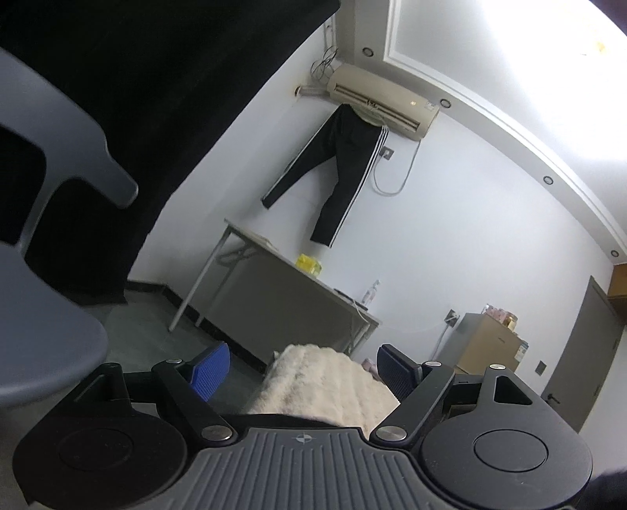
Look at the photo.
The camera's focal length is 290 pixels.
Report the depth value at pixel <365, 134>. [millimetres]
Approx. 1789 mm.

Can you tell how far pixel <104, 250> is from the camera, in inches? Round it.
Approx. 47 in.

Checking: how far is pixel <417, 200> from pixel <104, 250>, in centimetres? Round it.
Approx. 190 cm.

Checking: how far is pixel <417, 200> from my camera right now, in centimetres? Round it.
Approx. 183 cm.

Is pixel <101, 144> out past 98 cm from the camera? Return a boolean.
False

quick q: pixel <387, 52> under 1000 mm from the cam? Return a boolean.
False

